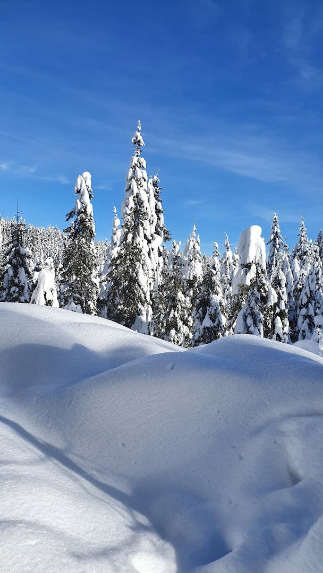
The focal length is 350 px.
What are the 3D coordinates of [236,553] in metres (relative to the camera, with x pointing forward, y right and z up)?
(2.68, 0.57, -2.06)

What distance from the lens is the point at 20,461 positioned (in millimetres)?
3459

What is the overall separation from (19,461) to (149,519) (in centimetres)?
138

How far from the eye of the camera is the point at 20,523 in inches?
97.7

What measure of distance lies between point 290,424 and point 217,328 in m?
15.5

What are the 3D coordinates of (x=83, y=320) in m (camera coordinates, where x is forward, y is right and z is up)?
(8.31, -1.87, -0.82)

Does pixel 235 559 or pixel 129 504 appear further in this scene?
pixel 129 504

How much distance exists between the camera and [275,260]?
32.2 meters

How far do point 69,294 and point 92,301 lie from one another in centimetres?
155

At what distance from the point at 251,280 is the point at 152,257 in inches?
310

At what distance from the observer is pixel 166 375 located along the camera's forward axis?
15.2 ft

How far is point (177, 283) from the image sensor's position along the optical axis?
20219 mm

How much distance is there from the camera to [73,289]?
21219 millimetres

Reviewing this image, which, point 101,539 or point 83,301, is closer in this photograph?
point 101,539

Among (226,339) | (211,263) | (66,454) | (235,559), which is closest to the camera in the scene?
(235,559)

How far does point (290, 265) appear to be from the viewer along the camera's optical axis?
3962 cm

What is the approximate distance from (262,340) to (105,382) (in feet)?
9.76

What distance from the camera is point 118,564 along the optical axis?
8.21ft

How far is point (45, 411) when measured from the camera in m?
4.73

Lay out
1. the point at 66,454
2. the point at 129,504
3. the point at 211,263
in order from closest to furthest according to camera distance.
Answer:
the point at 129,504, the point at 66,454, the point at 211,263

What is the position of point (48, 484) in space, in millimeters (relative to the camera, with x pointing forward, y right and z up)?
(3189, -1036, -1816)

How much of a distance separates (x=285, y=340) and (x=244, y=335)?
47.7 feet

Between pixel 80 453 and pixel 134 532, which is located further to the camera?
pixel 80 453
